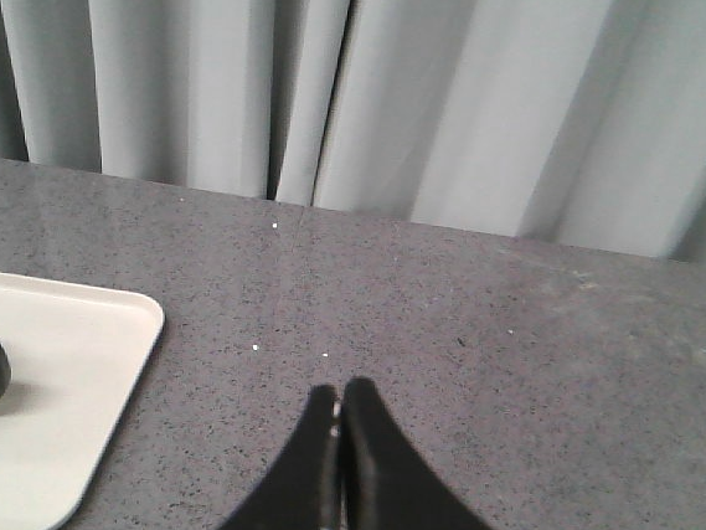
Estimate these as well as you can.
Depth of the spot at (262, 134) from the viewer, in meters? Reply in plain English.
The spot at (262, 134) has a depth from the camera of 0.653 meters.

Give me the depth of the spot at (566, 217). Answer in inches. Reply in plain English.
From where the picture was taken, the spot at (566, 217) is about 28.4 inches away.

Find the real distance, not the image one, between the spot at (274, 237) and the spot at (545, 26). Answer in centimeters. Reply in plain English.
The straight-line distance between the spot at (274, 237) and the spot at (545, 26) is 33.0 centimeters.

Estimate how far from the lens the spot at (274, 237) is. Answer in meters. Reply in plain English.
The spot at (274, 237) lies at roughly 0.632 meters from the camera.

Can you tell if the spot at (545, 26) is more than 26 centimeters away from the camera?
Yes

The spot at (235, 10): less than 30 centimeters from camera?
No

